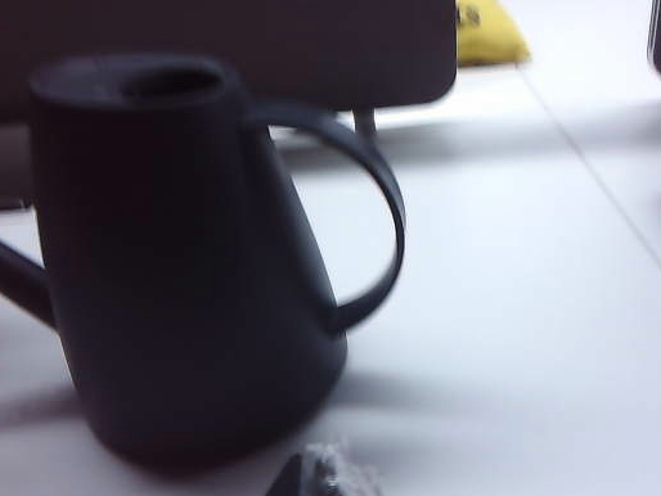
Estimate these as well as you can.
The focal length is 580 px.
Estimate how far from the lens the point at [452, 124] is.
The point at [452, 124] sits about 63.5 cm away.
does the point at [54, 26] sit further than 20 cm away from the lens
Yes.
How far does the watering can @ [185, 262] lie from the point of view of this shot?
About 25.1 cm from the camera.
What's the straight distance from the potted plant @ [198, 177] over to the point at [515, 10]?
There isn't a potted plant in this view.
